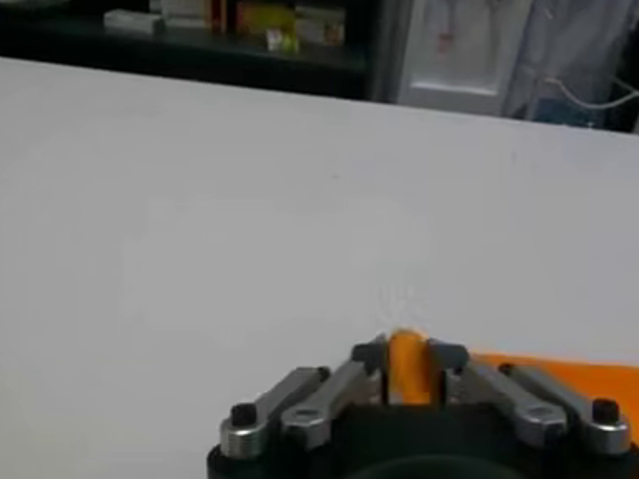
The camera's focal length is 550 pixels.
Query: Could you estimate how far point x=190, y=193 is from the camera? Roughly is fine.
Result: approximately 12 inches
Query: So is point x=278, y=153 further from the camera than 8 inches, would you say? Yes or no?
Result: yes
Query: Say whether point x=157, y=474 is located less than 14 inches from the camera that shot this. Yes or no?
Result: yes
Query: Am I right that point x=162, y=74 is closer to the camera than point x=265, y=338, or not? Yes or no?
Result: no
